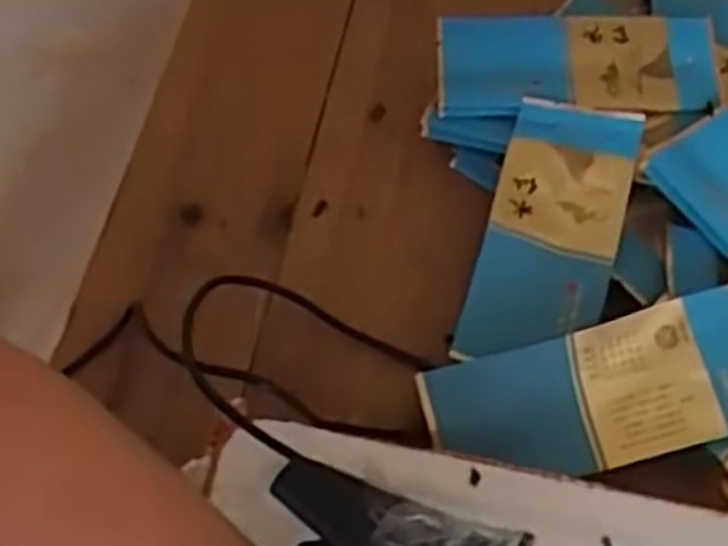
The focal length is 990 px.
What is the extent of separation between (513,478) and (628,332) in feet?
0.27

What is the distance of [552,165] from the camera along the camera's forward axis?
431 millimetres

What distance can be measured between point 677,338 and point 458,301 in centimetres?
9.3

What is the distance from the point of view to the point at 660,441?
377mm

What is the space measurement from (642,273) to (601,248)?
0.069 feet

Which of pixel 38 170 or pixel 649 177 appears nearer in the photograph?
pixel 649 177

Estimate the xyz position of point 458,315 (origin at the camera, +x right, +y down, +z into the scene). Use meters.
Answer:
(0.040, 0.018, 0.419)

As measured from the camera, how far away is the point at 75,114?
1248 mm

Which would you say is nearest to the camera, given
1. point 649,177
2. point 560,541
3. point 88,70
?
point 560,541

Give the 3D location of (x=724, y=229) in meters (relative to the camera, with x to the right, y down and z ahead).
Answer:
(0.149, -0.018, 0.406)

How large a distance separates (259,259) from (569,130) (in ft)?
0.49

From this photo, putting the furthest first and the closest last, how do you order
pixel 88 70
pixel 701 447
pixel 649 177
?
pixel 88 70, pixel 649 177, pixel 701 447

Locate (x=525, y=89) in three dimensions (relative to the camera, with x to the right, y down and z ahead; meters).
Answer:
(0.075, -0.085, 0.456)

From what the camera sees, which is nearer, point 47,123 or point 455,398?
point 455,398

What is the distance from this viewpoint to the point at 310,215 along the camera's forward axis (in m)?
0.45

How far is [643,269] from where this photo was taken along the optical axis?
1.386 feet

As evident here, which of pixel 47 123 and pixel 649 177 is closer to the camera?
pixel 649 177

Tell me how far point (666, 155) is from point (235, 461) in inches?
8.78

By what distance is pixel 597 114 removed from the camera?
43.8cm

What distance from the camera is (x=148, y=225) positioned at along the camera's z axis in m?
0.46

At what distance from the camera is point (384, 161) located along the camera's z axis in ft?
1.55

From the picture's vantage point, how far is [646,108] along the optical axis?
45.1 centimetres

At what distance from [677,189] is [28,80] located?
1.03 m
